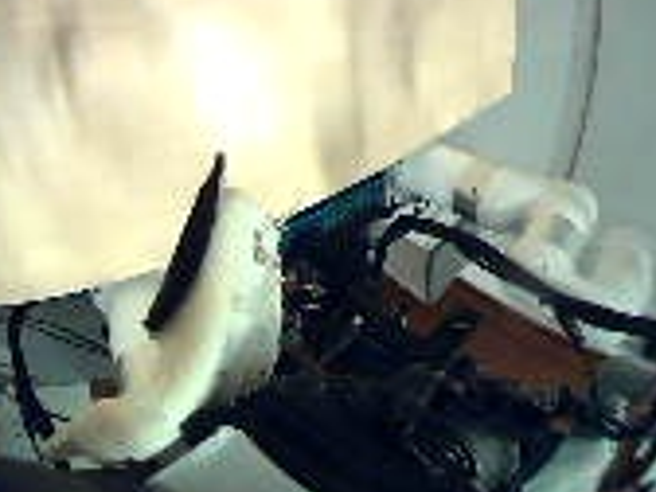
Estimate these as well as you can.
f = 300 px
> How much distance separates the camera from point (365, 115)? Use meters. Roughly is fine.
0.34 meters.
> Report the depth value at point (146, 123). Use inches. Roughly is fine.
8 inches.
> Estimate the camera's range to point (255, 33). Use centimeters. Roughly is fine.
20 centimeters.
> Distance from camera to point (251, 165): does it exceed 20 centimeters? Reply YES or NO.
YES.
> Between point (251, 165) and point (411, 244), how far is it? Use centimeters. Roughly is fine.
109 centimeters.
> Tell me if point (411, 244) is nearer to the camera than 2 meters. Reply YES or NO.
YES.
